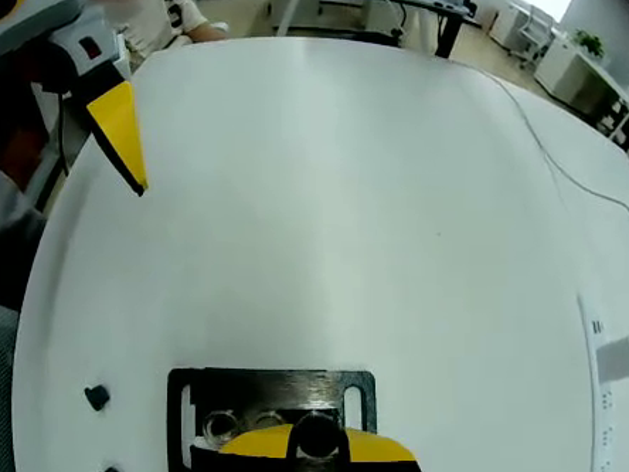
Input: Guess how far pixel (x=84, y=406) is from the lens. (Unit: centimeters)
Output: 14.8
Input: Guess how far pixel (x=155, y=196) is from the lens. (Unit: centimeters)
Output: 24.6
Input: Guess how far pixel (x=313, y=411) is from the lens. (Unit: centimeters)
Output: 13.3
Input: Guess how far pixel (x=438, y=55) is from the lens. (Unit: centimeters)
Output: 59.7
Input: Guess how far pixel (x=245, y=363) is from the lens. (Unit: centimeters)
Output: 18.1
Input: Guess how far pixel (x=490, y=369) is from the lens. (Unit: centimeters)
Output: 19.0
